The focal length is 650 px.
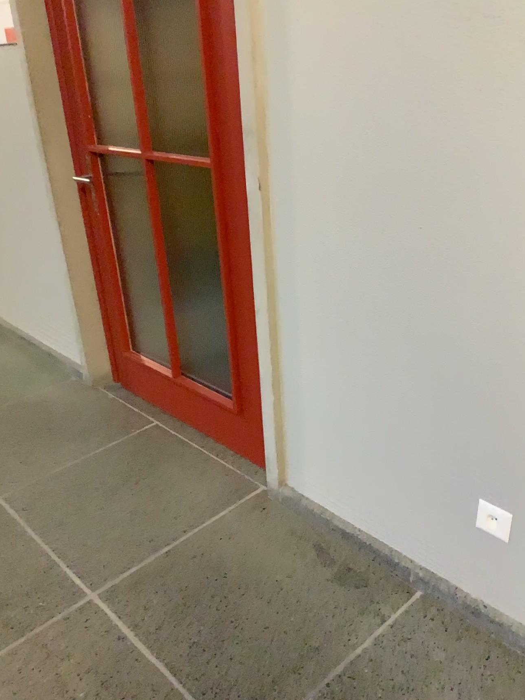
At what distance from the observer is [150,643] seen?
1744mm

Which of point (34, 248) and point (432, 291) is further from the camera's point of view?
point (34, 248)

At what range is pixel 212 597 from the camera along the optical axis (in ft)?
6.15

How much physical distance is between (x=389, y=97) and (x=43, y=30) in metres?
1.63

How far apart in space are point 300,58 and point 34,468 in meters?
1.79

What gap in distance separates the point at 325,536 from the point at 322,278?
2.74ft

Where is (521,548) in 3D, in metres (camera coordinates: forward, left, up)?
(1.57, -0.63, -0.48)

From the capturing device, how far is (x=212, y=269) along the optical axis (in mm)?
3523

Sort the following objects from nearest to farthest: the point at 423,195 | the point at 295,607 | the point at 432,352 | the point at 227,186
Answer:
the point at 423,195 → the point at 432,352 → the point at 295,607 → the point at 227,186

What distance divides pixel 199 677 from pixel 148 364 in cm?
147

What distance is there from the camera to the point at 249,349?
2221 mm

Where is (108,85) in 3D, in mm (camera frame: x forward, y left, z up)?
(2460, 582, 995)

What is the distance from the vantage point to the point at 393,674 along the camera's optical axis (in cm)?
161

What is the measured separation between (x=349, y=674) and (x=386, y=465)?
0.54 metres

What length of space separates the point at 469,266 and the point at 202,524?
49.2 inches

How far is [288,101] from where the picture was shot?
64.8 inches

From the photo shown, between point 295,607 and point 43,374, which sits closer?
point 295,607

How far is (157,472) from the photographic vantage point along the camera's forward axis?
2.46m

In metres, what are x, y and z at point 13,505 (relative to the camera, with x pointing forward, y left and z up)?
(2.31, 0.88, -0.55)

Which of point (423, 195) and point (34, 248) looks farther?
point (34, 248)

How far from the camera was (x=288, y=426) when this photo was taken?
6.86ft

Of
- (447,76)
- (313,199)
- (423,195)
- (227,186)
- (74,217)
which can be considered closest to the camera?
(447,76)

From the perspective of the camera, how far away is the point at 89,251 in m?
2.83
